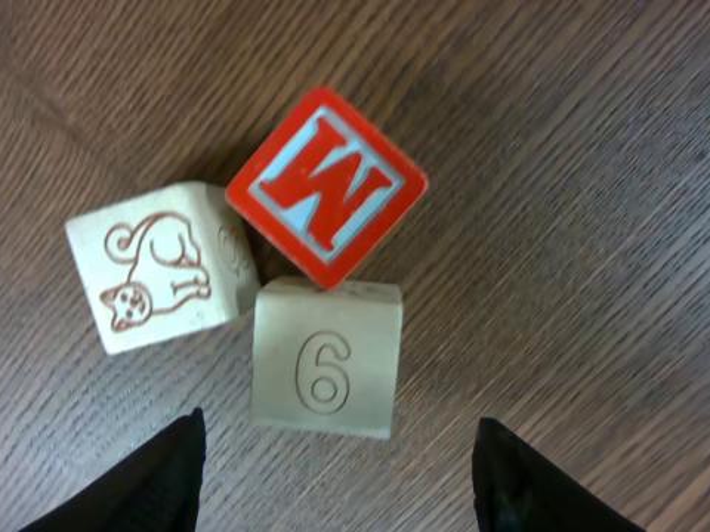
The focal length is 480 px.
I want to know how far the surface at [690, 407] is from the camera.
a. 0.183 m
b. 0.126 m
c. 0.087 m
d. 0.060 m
b.
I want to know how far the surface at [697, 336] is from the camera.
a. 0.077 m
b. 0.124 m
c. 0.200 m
b.
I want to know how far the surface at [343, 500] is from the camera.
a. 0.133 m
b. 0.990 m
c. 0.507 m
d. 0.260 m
a.
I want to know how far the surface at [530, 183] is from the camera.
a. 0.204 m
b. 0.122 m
b.
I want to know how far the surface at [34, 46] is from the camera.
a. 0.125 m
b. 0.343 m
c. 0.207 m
a.
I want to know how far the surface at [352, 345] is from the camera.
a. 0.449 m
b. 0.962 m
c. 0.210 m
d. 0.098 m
d.
